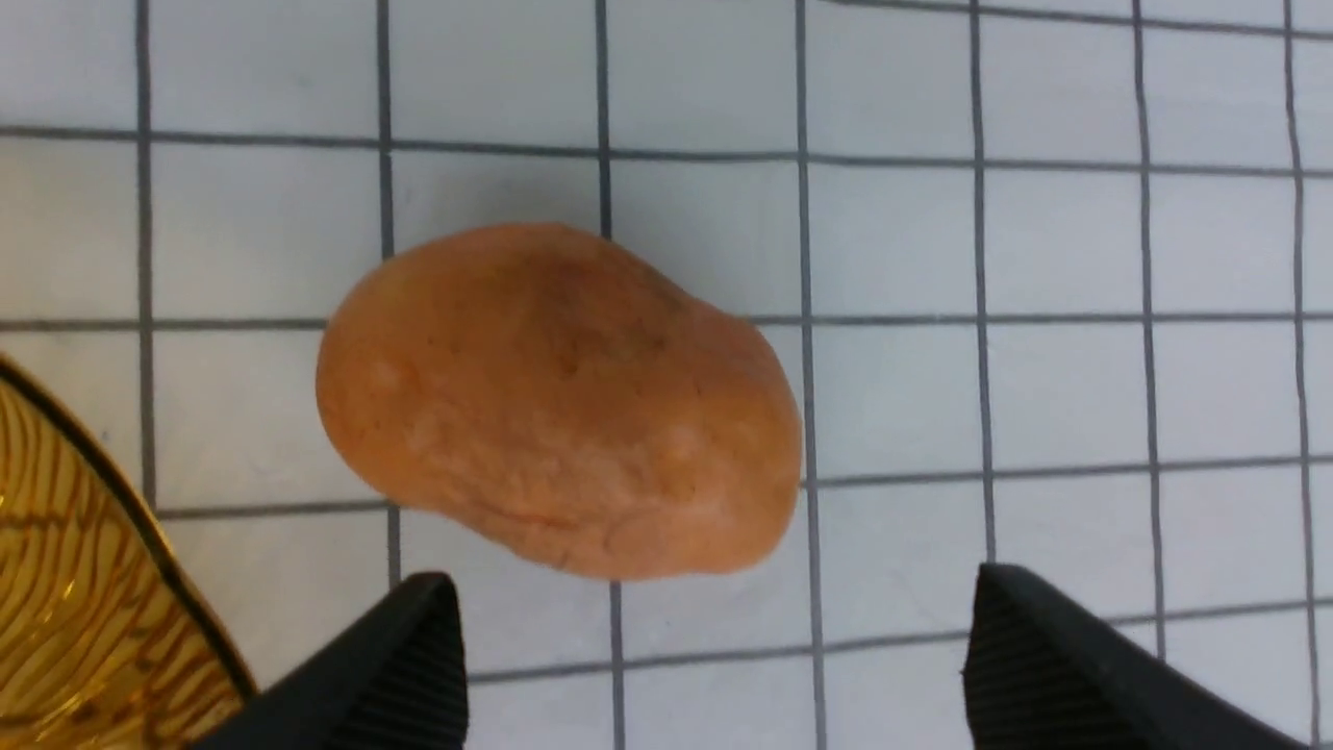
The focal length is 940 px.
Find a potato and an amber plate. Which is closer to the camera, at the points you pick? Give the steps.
Potato: at (557, 404), depth ≈ 15.5 cm
Amber plate: at (122, 668), depth ≈ 18.5 cm
Depths: 15.5 < 18.5
Closer to the camera: potato
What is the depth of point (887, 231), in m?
0.23
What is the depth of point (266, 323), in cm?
19.5
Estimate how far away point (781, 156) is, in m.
0.22
